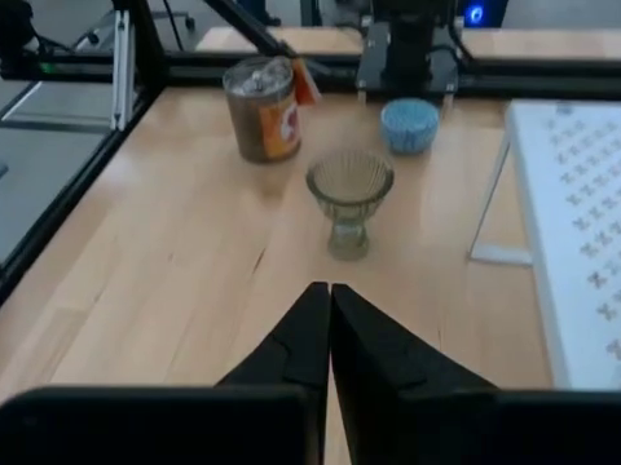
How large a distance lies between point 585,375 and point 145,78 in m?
0.62

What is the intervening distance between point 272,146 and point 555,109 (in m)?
0.28

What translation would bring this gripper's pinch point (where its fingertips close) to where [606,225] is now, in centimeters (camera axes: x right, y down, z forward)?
(13.3, -2.2, 9.2)

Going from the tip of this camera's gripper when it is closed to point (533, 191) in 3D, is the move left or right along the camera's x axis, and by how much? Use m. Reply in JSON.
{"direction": "right", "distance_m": 0.108}

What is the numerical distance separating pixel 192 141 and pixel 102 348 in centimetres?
27.8

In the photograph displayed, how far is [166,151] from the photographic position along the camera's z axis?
0.51m

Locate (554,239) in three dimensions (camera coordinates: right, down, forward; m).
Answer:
(0.113, 0.003, 0.198)

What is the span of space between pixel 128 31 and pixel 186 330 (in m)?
0.42

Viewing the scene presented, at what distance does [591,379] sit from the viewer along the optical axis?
15.6 centimetres

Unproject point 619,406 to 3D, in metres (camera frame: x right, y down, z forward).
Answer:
(0.025, 0.014, 0.035)

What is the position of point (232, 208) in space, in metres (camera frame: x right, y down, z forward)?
(-0.083, -0.025, 0.441)

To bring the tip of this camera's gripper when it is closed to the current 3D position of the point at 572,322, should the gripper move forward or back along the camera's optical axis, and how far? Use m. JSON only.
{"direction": "forward", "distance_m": 0.061}

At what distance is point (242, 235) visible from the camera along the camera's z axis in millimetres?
416

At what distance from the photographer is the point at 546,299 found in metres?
0.18

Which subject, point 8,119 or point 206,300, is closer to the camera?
point 206,300

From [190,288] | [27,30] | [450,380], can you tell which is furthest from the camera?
[27,30]

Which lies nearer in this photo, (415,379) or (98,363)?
(415,379)

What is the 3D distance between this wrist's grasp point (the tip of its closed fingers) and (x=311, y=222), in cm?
31.3

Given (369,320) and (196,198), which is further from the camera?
(196,198)

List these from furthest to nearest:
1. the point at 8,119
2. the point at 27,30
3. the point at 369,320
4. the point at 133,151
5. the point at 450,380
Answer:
the point at 8,119, the point at 27,30, the point at 133,151, the point at 369,320, the point at 450,380

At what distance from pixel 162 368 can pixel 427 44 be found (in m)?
0.46

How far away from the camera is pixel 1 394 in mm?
324

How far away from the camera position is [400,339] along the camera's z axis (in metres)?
0.07

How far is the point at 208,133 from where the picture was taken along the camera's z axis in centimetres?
52.9

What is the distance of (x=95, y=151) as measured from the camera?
1.708 feet

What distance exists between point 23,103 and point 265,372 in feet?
9.67

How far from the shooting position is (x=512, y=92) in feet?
1.71
